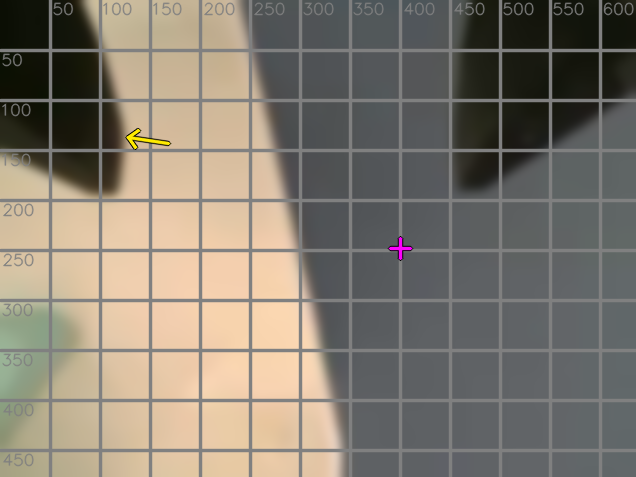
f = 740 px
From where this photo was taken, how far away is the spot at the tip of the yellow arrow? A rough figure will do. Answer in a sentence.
The estimated depth of the spot at the tip of the yellow arrow from the camera is 0.21 m.
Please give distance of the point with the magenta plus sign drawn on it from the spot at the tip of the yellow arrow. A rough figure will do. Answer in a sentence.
Measured point to point, the point with the magenta plus sign drawn on it and the spot at the tip of the yellow arrow are 0.08 m apart.
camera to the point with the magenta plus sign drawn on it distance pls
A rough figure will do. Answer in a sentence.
The distance from the camera to the point with the magenta plus sign drawn on it is 0.21 m.
